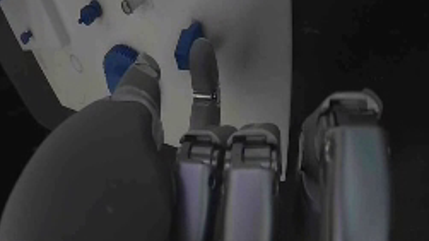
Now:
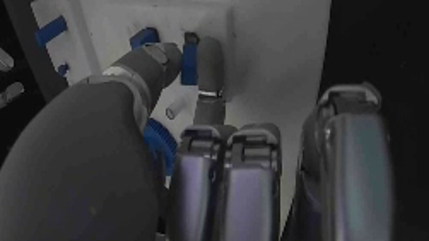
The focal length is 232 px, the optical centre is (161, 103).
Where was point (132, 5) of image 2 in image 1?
out of view
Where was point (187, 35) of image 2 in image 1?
out of view
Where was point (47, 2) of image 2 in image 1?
out of view
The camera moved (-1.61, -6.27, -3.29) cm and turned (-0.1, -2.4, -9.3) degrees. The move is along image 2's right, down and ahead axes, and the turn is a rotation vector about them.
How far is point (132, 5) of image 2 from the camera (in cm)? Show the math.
In image 1: out of view, so can't triangulate
Estimated depth ≈ 16.6 cm
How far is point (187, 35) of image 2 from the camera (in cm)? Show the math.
In image 1: out of view, so can't triangulate
Estimated depth ≈ 14.3 cm
